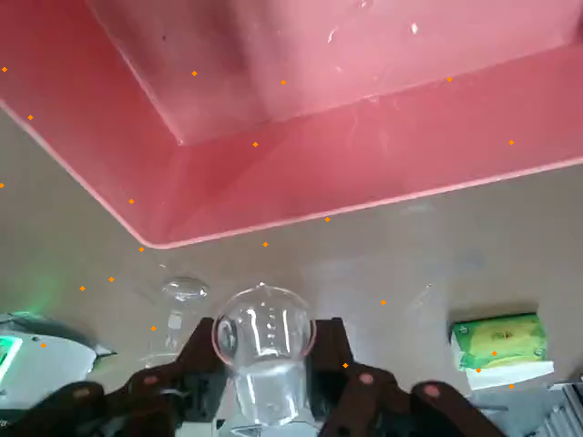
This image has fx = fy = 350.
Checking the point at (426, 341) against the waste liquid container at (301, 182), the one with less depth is the waste liquid container at (301, 182).
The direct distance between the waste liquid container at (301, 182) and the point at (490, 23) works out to 0.163 m.
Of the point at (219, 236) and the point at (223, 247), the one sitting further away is the point at (223, 247).
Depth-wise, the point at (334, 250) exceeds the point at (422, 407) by 0.334 m.
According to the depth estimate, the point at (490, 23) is 0.230 m from the camera.
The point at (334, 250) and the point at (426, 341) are 0.358 m apart.
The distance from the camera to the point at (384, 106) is 0.259 m.
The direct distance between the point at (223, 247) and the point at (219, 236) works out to 0.183 m.
